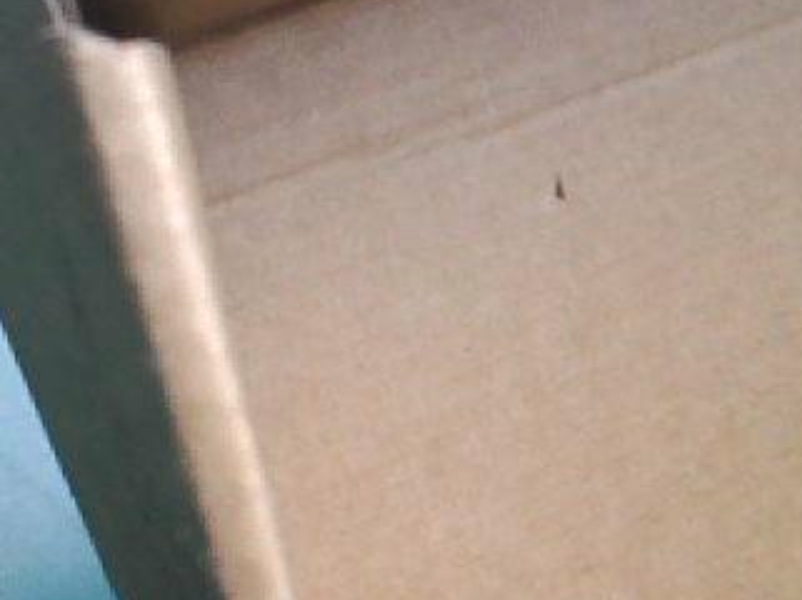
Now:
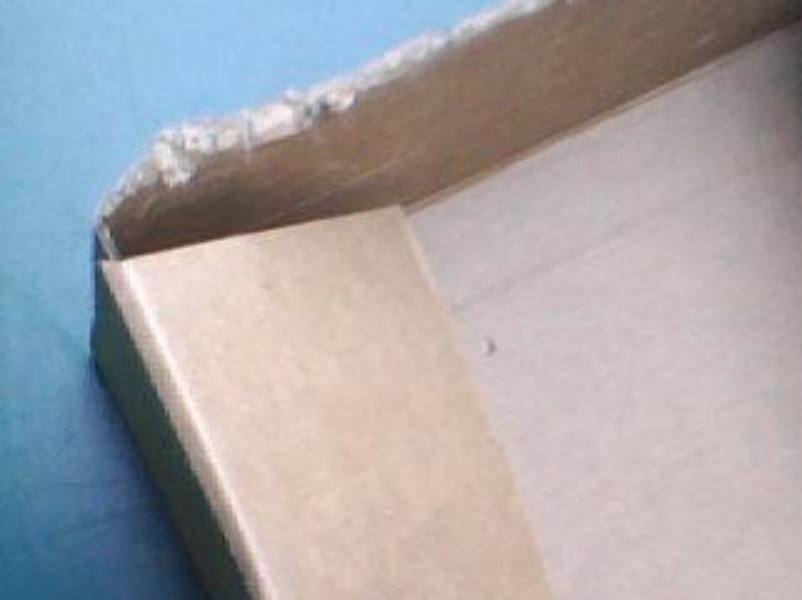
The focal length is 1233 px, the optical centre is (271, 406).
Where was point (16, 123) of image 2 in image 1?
out of view
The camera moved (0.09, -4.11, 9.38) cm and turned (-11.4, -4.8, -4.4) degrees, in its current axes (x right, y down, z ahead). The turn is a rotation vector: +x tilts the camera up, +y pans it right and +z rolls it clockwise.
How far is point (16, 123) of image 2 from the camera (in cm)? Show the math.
Match in image 1: out of view, so can't triangulate
Estimated depth ≈ 30.3 cm
